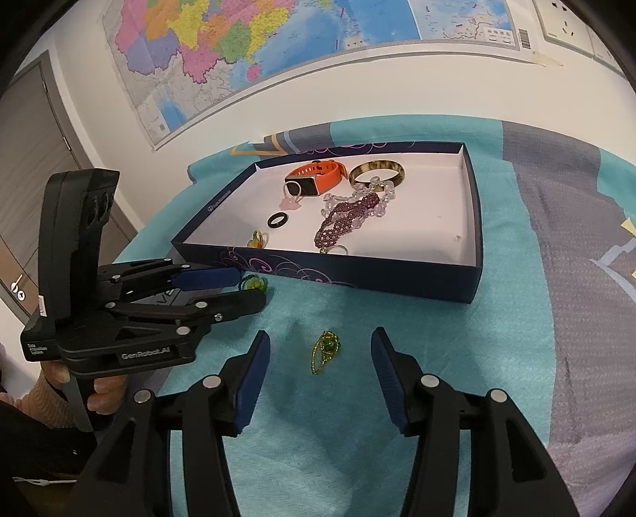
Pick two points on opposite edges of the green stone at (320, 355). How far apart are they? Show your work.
Actual size ~ 2.6 cm
Edges: (310, 370), (335, 334)
Size in pixels = sqrt((335 - 310)**2 + (370 - 334)**2) = 44 px
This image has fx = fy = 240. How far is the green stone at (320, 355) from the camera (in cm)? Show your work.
Distance from the camera = focal length * actual size / size in pixels = 240 * 2.6 / 44 = 14.2 cm
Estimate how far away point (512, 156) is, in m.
0.214
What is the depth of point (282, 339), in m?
0.154
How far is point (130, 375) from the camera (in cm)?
16.9
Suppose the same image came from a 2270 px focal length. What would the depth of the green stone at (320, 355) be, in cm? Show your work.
Distance from the camera = focal length * actual size / size in pixels = 2270 * 2.6 / 44 = 134.1 cm
